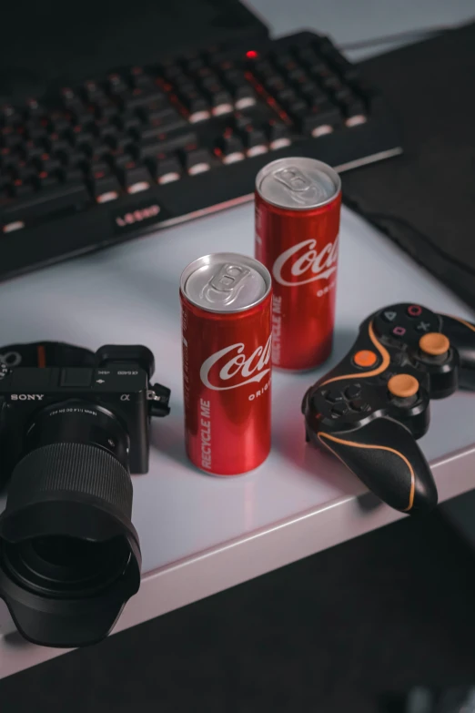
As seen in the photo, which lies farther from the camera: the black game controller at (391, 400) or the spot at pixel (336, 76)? The farther one is the spot at pixel (336, 76).
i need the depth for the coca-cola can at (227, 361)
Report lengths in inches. The depth is 34.6 inches.
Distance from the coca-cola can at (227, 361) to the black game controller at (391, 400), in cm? Close to 12.2 centimetres.
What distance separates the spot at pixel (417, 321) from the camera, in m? The depth is 0.984 metres.
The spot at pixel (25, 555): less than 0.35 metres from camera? nope
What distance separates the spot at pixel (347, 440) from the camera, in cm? It's roughly 91.7 centimetres from the lens.
